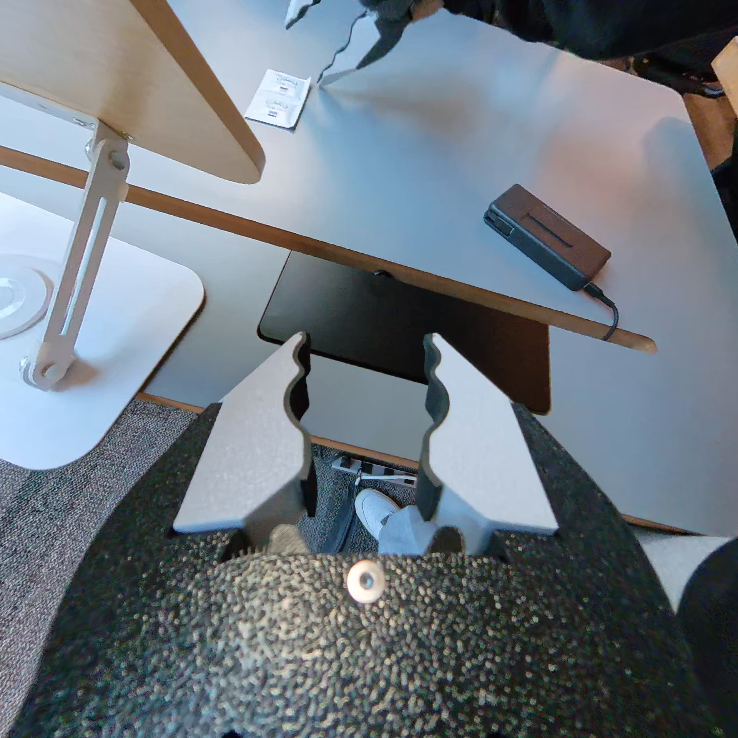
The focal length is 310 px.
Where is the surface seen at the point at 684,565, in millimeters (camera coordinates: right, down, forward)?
(217, 135, 213)

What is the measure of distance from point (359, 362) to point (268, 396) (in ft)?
0.51

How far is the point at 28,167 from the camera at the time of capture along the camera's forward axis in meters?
0.27

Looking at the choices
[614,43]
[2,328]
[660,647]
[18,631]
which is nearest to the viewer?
[660,647]

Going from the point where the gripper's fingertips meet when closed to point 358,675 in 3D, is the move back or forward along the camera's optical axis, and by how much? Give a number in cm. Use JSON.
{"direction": "back", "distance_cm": 11.2}

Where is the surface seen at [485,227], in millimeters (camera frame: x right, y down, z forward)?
(126, -152, 333)

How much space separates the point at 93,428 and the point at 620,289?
479 mm

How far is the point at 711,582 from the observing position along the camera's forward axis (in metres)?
0.19

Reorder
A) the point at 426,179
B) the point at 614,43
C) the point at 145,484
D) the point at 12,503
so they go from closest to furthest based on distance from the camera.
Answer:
the point at 145,484
the point at 614,43
the point at 426,179
the point at 12,503

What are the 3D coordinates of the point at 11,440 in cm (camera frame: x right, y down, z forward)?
(-21.7, 4.3, 18.8)

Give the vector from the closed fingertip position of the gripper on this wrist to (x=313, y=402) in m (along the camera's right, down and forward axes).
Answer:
(-0.042, 0.039, 0.078)

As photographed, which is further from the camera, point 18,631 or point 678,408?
point 18,631

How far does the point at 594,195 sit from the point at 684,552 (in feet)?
1.28

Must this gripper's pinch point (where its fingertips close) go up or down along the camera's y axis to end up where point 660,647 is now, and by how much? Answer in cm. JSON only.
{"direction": "down", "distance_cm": 5.6}

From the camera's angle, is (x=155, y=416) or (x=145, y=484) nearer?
(x=145, y=484)

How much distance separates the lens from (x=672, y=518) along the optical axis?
24.1cm

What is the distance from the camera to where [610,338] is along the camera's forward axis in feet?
1.05

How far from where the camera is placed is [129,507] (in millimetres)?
64

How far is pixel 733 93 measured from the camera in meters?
0.46

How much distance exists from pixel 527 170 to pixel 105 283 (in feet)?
1.51

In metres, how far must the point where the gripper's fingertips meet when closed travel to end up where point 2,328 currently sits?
0.25

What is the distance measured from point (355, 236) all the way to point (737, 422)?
0.40 m

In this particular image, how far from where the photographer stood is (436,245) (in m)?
0.31

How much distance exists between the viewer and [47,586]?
716 mm

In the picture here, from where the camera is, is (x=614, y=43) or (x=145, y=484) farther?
(x=614, y=43)

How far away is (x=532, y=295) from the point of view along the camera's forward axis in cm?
30.7

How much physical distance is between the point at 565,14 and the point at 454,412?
14.58 inches
